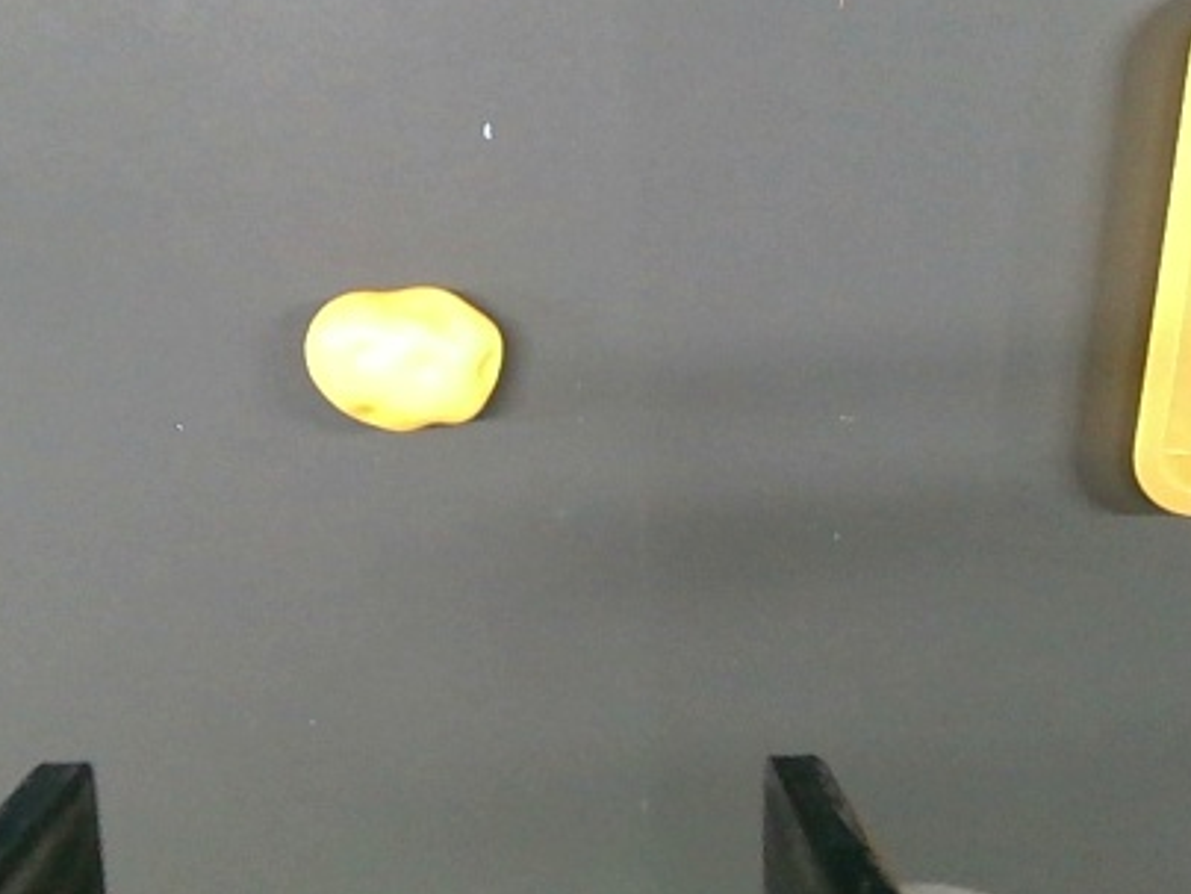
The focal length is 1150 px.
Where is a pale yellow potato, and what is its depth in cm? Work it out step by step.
Position in the image: (411, 358)
Edge pixels: (308, 358), (499, 358)
Apparent size = 499 - 308 = 191 px
Physical size: about 9.0 cm
Depth = focal length * physical size / apparent size = 1150 * 9.0 / 191 = 54.2 cm
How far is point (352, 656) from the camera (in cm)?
62.8
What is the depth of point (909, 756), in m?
0.64
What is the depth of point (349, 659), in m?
0.63
